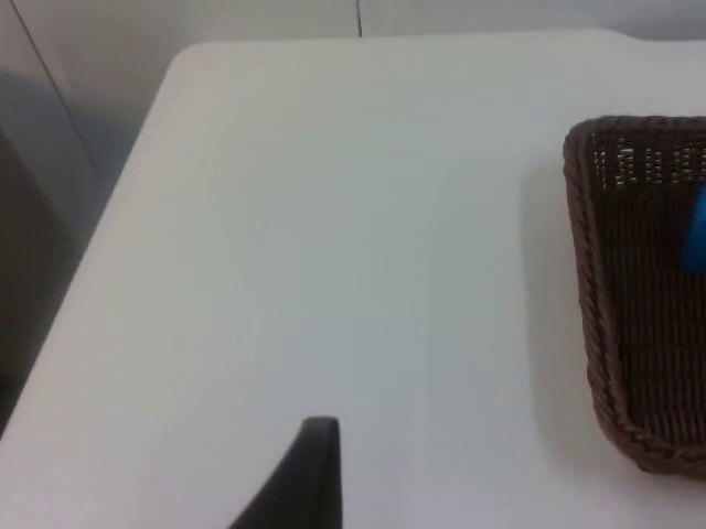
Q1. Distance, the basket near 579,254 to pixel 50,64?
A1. The distance is about 69.9 cm.

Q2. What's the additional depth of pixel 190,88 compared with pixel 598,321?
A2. That's about 31.8 cm.

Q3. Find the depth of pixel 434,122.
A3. The camera is 66.2 cm from pixel 434,122.

